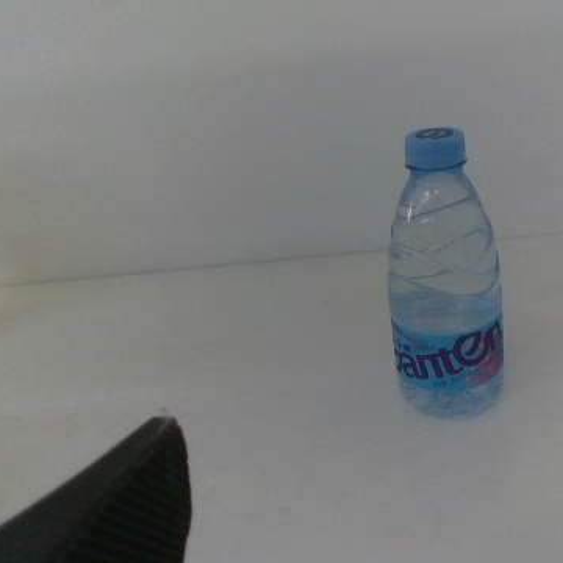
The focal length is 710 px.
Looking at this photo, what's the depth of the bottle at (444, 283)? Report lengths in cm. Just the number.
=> 37.3
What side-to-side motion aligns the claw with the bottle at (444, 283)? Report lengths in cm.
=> 3.4 right
